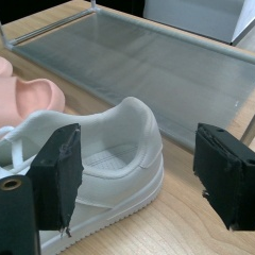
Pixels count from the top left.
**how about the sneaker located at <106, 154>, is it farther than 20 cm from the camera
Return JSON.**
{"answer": true}

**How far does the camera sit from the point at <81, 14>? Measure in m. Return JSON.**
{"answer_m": 0.580}

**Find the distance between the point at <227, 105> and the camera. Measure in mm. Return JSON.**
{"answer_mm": 348}

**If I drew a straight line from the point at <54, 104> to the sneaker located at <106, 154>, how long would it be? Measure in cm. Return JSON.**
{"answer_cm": 10.3}

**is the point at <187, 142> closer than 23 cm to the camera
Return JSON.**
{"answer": false}

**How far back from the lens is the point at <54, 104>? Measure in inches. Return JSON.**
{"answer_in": 11.7}

